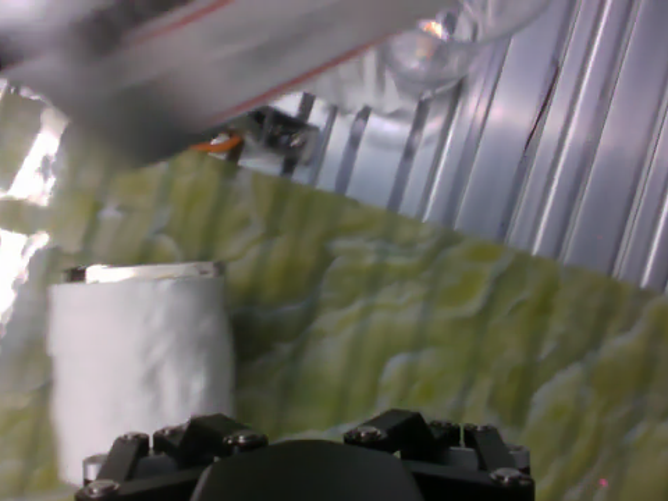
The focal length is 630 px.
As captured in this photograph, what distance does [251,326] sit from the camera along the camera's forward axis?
1.441 feet

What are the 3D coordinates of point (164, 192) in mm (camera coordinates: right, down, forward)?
(-118, -40, 437)

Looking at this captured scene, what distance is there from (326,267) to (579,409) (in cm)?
20.3

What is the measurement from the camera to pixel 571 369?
17.59 inches

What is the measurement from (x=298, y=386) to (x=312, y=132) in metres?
0.177

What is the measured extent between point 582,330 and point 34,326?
382 millimetres

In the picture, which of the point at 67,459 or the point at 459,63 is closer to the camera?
the point at 67,459

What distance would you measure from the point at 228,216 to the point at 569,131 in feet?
0.812

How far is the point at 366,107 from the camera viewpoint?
0.443 meters

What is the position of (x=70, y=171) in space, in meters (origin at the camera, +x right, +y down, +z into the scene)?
(-0.184, -0.055, 0.434)

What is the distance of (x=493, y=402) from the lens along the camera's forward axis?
17.52 inches

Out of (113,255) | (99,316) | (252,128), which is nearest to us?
(99,316)

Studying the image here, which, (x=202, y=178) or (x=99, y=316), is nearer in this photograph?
(x=99, y=316)

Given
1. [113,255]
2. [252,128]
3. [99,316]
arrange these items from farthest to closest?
[113,255]
[252,128]
[99,316]

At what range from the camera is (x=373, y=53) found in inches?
16.59

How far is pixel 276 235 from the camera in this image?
440mm

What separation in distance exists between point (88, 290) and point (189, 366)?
2.61 inches

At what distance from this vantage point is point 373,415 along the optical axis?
17.41 inches

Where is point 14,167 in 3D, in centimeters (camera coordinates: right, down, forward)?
(-22.2, -5.8, 43.3)

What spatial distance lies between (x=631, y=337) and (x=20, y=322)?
0.426 meters

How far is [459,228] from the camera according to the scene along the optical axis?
44.5cm

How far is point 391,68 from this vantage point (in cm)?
42.9

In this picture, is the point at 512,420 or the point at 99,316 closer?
the point at 99,316
